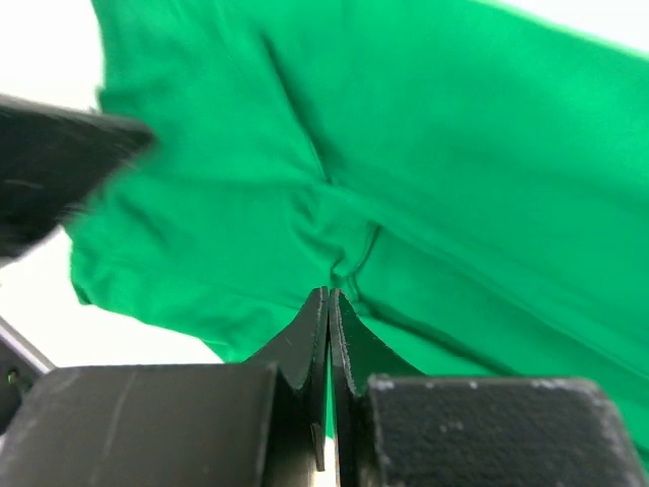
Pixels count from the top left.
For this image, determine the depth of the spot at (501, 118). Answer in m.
0.162
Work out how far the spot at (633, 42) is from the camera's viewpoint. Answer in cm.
14.3
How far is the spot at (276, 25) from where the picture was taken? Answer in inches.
7.6
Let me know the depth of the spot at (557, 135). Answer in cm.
15.5
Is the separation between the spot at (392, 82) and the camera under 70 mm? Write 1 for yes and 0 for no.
0
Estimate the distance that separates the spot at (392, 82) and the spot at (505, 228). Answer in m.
0.082
